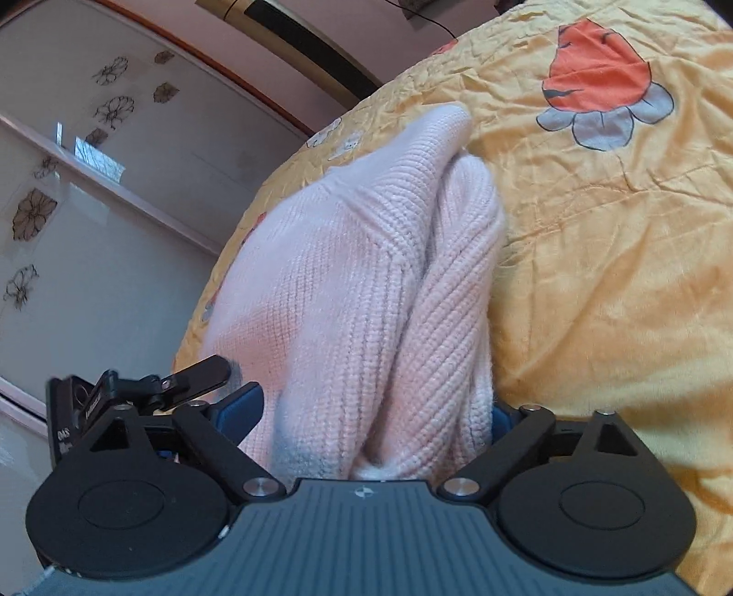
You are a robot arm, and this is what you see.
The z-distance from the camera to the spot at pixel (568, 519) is 4.4 centimetres.
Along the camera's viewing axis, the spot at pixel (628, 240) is 10.8 centimetres out.
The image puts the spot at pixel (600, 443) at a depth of 7.1 centimetres.
